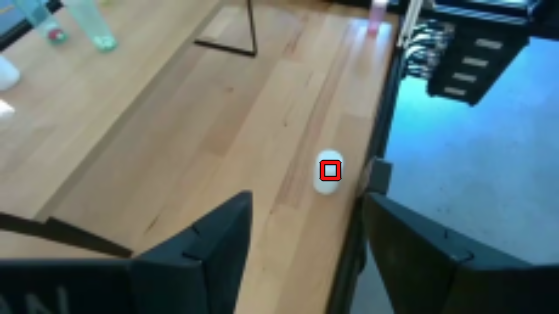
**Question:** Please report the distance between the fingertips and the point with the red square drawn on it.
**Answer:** It measures 8.7 inches.

